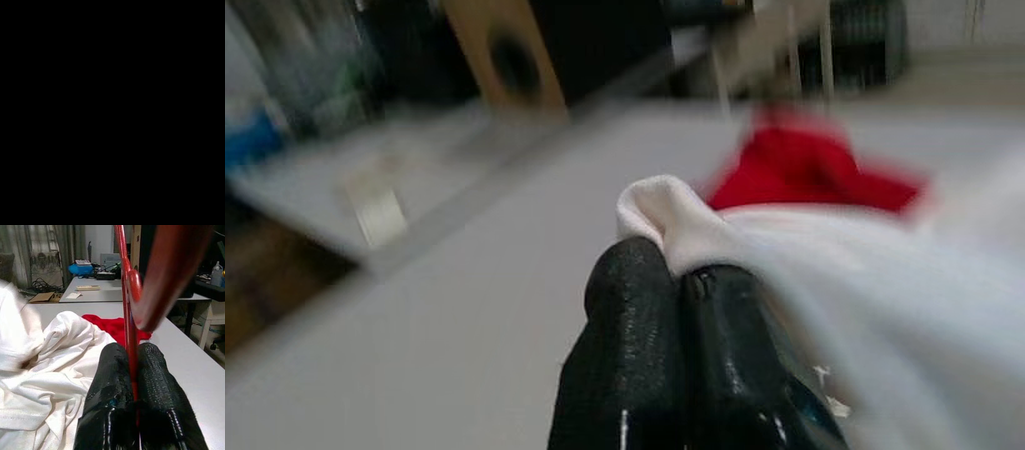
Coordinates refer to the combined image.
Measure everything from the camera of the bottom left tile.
The distance from the camera to point (76, 393) is 206 mm.
The distance from the camera to point (109, 346) is 88 mm.
The distance from the camera to point (209, 311) is 935 mm.
The distance from the camera to point (223, 311) is 935 mm.
